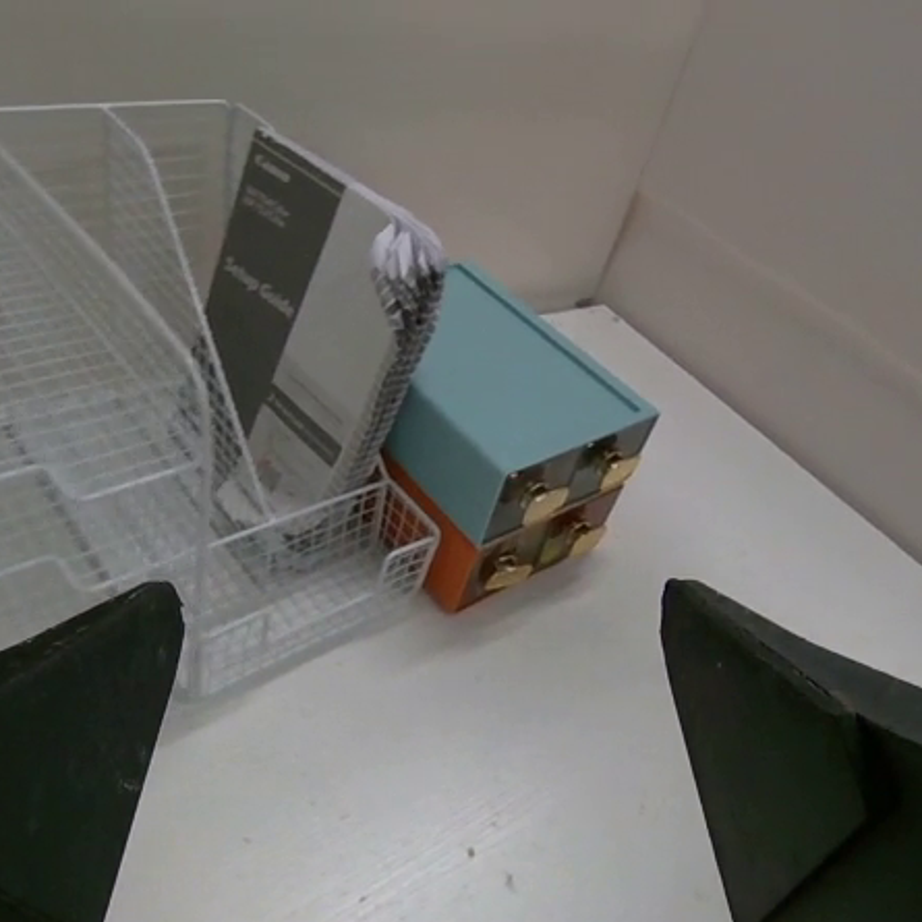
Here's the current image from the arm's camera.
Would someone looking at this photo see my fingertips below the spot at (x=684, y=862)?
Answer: No.
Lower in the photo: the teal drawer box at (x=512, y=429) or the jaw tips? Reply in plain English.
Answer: In the photo, the jaw tips appear lower than the teal drawer box at (x=512, y=429).
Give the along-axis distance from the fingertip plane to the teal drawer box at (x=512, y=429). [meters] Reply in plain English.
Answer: Around 0.301 meters to go.
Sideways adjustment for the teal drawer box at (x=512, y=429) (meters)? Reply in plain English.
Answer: Looks like 0.051 meters right.
